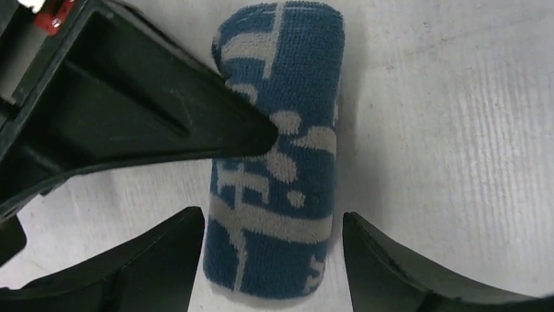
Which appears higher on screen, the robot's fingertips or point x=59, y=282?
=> the robot's fingertips
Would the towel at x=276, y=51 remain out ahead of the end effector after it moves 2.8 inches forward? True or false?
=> false
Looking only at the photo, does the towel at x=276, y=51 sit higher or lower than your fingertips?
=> higher
